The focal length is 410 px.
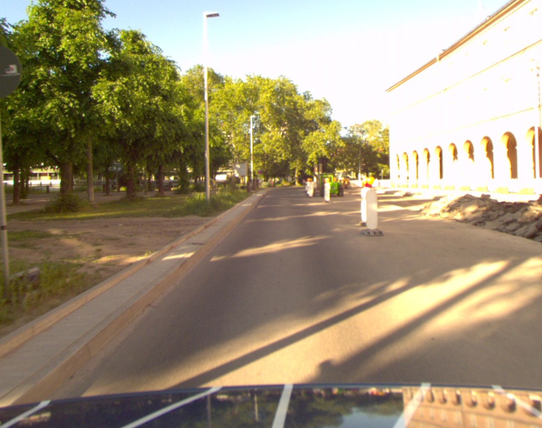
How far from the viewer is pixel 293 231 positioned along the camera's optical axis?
12583 mm

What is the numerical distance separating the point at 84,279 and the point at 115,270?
876 millimetres

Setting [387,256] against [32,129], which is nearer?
[387,256]

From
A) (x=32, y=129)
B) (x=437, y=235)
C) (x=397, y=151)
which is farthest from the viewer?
(x=397, y=151)

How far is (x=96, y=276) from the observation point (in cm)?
666

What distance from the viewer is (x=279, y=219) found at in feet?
53.4

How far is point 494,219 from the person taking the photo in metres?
12.7

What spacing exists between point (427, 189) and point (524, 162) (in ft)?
48.0

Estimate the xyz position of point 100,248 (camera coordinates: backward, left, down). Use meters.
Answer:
(-9.42, 3.82, 0.74)

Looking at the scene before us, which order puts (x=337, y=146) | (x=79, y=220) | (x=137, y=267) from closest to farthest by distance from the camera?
(x=137, y=267), (x=79, y=220), (x=337, y=146)

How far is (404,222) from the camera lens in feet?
47.3

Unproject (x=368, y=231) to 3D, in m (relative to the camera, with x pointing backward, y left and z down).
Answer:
(-10.78, -2.60, 0.44)

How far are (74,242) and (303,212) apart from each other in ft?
35.5

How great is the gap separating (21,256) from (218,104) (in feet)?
189

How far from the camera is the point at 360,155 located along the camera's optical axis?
70.9 metres

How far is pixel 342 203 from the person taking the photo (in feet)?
83.6

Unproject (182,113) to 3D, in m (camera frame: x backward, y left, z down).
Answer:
(-29.31, 6.39, -7.38)

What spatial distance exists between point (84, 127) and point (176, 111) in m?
13.2

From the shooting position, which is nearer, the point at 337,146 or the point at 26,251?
the point at 26,251

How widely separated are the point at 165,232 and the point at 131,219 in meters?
4.22

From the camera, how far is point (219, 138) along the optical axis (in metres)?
43.6

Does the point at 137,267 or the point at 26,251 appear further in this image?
the point at 26,251

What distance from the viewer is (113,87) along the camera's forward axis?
52.8ft
